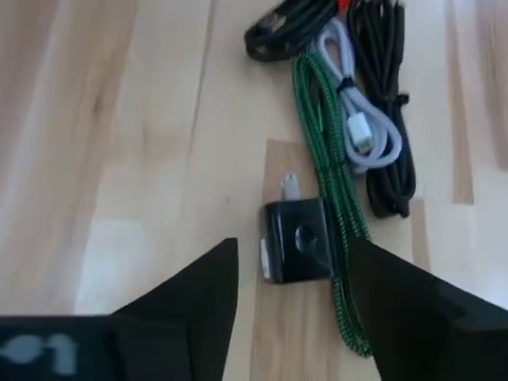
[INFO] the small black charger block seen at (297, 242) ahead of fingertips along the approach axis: 4.5 centimeters.
